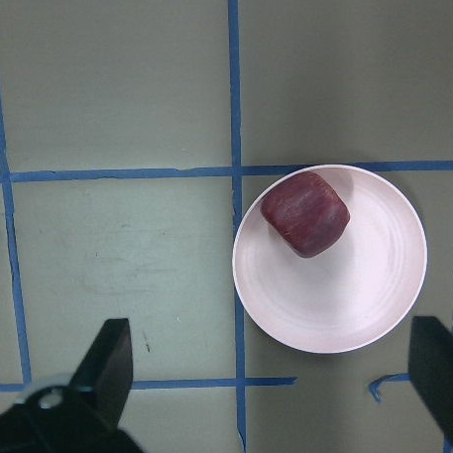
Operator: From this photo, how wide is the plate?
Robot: 19.7 centimetres
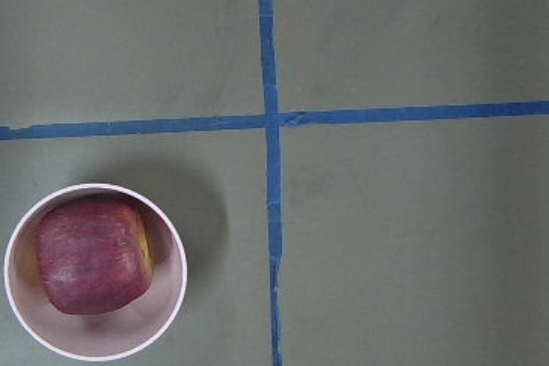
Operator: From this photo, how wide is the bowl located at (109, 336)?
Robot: 12.0 centimetres
